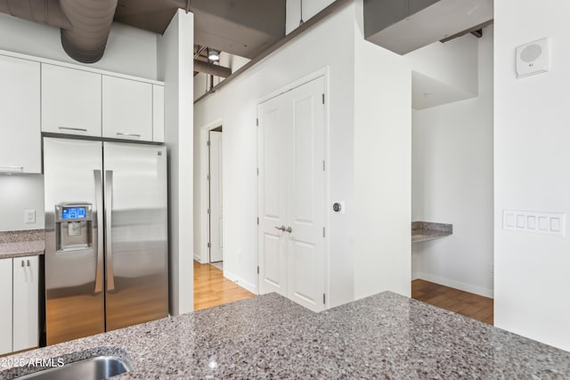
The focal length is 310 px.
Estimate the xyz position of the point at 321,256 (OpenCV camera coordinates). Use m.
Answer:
(0.34, 0.62, 2.91)

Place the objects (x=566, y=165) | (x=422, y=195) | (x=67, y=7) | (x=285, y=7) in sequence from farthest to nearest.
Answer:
(x=422, y=195) → (x=285, y=7) → (x=67, y=7) → (x=566, y=165)

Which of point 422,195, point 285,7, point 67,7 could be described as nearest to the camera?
point 67,7

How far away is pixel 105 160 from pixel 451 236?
4.13m

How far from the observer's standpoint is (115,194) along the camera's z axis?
2525mm

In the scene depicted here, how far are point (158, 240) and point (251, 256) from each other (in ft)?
5.06

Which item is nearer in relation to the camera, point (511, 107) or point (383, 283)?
point (511, 107)

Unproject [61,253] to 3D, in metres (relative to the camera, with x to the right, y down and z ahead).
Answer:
(-1.69, 0.48, 2.36)

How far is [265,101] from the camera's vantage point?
3650 mm

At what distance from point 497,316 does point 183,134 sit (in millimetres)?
2544

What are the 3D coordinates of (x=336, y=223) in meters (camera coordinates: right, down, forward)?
(0.45, 0.30, 2.77)

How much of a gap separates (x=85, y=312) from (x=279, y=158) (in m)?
2.24

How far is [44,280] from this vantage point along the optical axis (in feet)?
8.00

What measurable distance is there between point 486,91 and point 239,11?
310cm

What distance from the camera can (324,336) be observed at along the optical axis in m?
0.89

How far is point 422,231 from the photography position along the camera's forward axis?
4.31 meters

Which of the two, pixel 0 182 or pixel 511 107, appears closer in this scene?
pixel 511 107

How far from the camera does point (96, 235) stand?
246cm

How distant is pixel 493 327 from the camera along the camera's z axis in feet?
3.16

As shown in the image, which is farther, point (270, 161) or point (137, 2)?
point (270, 161)

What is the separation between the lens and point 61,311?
2.37 metres

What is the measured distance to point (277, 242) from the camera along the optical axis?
3.54 m

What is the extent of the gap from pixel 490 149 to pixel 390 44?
6.69 ft
